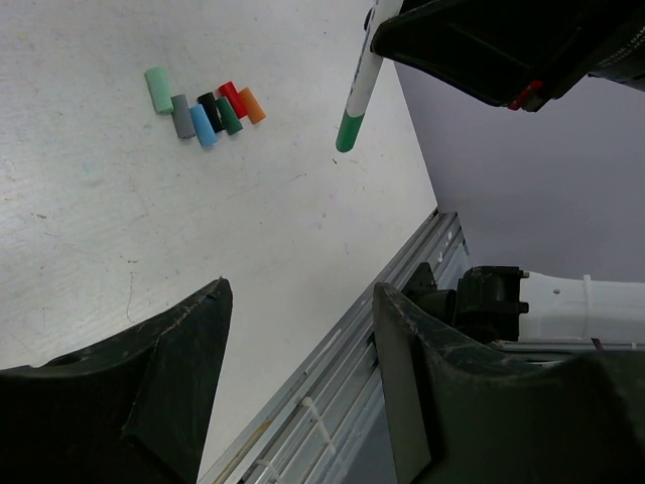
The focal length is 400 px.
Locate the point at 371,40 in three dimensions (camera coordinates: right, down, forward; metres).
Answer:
(0.028, -0.102, 0.197)

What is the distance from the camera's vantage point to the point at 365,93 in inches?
8.75

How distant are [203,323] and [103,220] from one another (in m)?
0.17

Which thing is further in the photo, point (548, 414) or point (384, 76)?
point (384, 76)

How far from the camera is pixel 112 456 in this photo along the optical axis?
6.8cm

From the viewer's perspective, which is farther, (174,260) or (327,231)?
(327,231)

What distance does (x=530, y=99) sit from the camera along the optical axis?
212mm

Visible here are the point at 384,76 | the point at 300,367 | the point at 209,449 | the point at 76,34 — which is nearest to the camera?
the point at 76,34

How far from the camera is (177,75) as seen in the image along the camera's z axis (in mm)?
304

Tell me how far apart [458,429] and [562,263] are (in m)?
0.77

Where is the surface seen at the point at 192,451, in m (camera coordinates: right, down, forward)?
(-0.033, 0.056, 0.106)

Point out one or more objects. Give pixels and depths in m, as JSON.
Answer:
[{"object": "pen caps", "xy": [208, 109], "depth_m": 0.316}]

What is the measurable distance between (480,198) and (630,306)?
1.187ft

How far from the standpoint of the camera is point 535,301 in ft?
1.40

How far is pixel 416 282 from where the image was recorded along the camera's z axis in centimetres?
57.9

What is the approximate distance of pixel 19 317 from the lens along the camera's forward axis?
205mm

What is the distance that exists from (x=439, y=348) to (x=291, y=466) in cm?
31.9

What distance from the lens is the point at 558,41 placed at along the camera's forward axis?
0.19m
